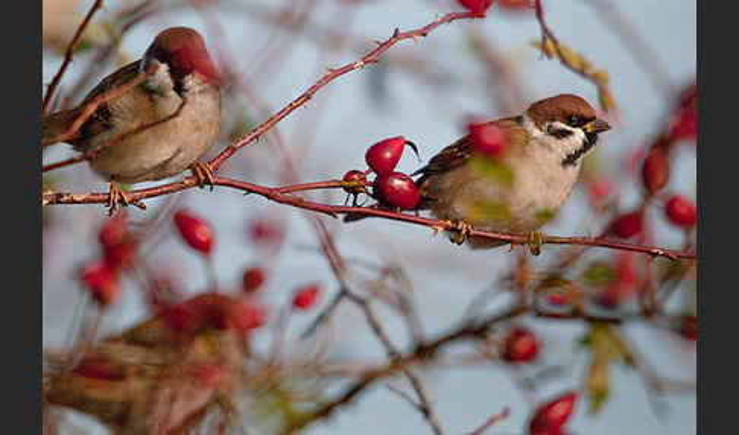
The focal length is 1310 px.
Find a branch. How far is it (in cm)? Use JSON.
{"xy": [335, 76], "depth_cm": 48.9}
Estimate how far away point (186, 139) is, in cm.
60.3
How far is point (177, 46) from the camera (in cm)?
52.6
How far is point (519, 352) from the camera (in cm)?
63.4
